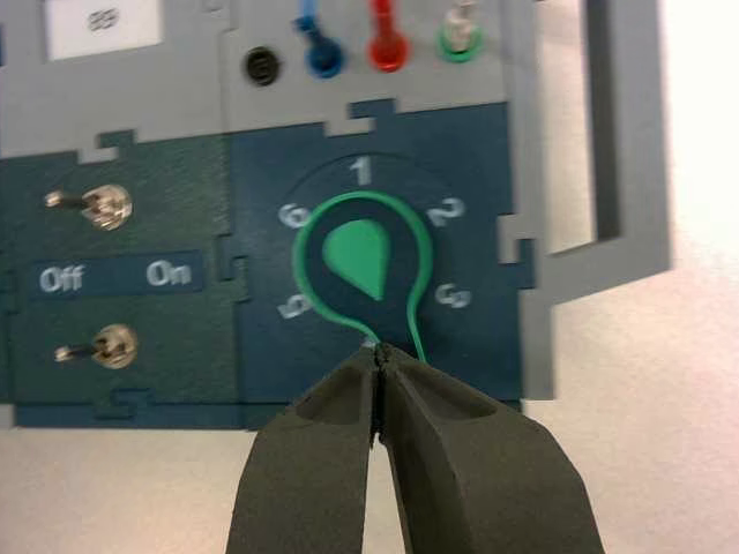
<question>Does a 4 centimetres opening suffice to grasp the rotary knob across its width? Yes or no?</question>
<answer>yes</answer>
